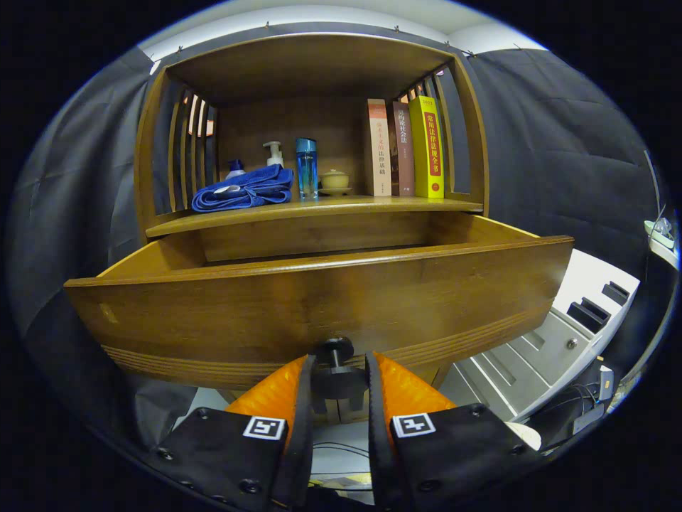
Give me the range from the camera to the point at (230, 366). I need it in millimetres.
156
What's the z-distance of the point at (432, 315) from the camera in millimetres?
167
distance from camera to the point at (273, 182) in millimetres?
398
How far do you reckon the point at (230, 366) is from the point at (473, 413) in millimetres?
177
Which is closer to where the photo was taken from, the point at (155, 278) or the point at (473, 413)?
point at (473, 413)
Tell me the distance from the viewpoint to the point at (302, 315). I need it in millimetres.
149
